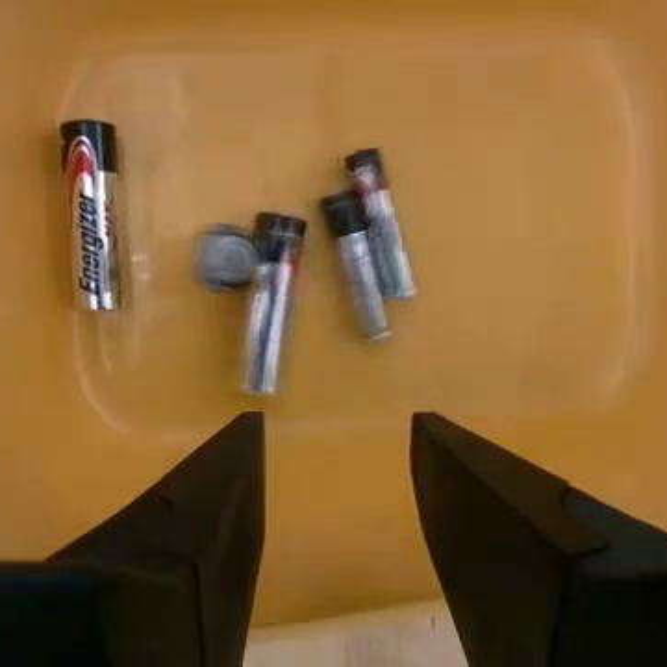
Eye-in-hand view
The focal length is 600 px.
Query: Is the yellow tray @ x=632, y=330 or the silvery battery @ x=364, y=163 located farther from the gripper's fingertips?
Result: the yellow tray
Query: How do I get the small battery @ x=343, y=212 to the location of the yellow tray @ x=632, y=330? Answer in camera directions: left/right, up/down, forward/back. Measure in cm.
Result: 9.5 centimetres to the right, then 3.4 centimetres down, then 1.9 centimetres forward
